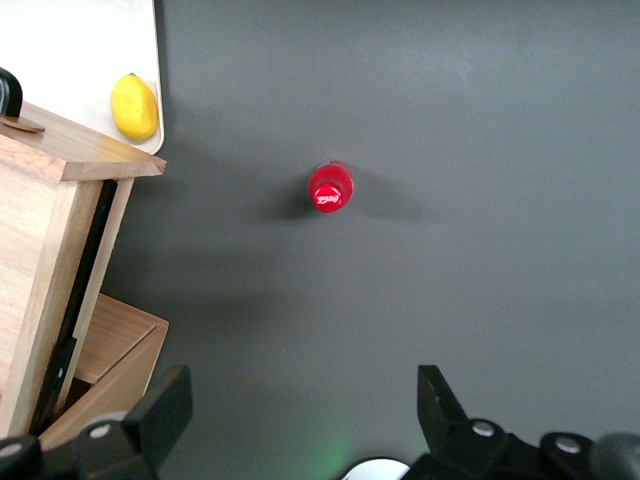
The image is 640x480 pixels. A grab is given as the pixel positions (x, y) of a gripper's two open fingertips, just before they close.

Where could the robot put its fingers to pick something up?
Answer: [[110, 111], [167, 106]]

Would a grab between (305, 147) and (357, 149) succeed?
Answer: No

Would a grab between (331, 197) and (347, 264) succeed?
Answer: No

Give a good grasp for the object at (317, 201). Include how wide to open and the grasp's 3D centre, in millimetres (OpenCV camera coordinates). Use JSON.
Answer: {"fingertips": [[303, 184], [353, 188]], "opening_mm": 51, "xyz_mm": [4, -55, 395]}

